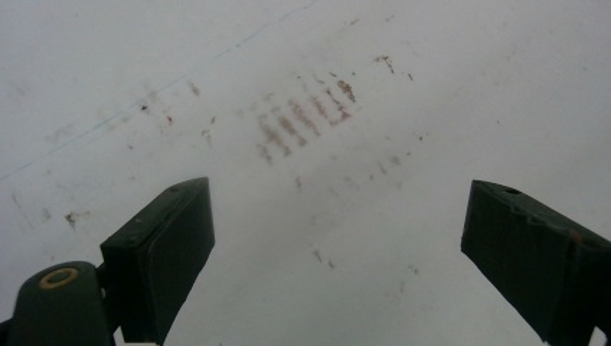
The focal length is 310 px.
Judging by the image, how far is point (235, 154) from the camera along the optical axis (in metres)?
0.19

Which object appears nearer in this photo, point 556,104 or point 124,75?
point 124,75

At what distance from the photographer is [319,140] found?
195mm

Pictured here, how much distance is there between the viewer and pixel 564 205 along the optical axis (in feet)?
0.67

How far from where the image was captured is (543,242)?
0.218ft

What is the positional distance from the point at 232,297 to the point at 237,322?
0.01 m

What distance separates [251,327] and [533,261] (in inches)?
6.06

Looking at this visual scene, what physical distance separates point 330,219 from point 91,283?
0.14 metres

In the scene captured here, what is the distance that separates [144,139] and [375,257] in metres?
0.16

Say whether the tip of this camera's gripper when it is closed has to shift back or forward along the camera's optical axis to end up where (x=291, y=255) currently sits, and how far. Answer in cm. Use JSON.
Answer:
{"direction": "forward", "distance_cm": 7.2}

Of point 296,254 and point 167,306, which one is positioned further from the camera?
point 296,254

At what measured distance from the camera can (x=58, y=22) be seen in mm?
190

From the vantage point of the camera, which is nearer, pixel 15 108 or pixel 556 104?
pixel 15 108

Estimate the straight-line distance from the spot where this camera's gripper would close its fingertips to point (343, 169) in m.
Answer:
0.08

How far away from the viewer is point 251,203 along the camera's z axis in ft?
0.61

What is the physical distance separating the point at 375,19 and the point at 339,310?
18.8cm

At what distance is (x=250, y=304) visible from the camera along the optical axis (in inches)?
7.11

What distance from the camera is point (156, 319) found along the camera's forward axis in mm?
67

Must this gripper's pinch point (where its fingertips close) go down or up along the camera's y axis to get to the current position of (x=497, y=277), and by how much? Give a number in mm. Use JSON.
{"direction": "down", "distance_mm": 20}

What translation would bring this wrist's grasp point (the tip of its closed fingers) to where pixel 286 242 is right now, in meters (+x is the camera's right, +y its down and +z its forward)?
(-0.021, 0.034, 0.073)

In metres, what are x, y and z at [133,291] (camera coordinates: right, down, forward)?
(-0.036, 0.025, 0.065)

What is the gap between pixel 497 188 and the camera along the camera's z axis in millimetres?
87

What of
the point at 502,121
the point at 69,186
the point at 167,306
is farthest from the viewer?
the point at 502,121

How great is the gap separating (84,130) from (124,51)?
0.178ft

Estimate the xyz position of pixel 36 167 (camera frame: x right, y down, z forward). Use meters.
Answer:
(-0.156, -0.003, 0.179)

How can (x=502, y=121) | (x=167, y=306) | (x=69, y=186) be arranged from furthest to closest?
(x=502, y=121) → (x=69, y=186) → (x=167, y=306)

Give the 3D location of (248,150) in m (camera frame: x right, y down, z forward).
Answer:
(-0.035, -0.014, 0.191)
